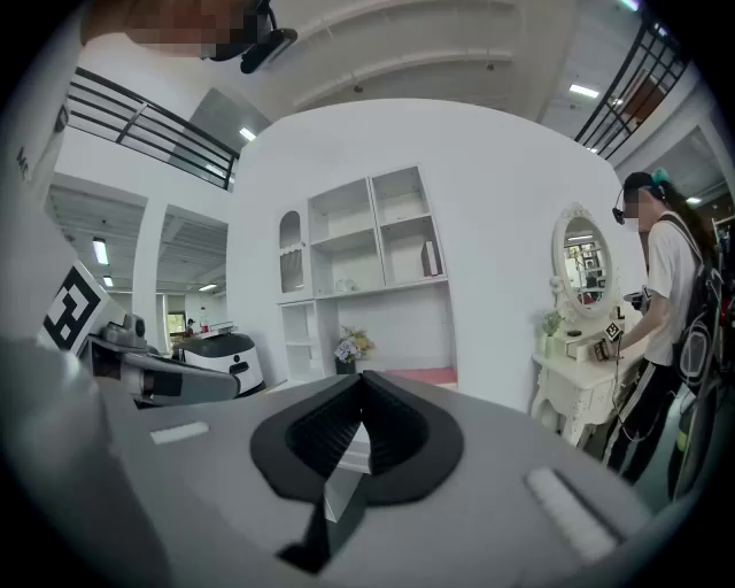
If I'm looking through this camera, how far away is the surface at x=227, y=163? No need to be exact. ~183 centimeters
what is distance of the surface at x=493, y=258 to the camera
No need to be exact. ~91 centimeters
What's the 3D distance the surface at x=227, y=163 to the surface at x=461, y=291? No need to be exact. ~331 centimeters
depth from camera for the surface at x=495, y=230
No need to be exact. ~90 centimeters
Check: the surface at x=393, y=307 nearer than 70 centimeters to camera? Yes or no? no
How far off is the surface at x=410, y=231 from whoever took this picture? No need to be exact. ~98 centimeters
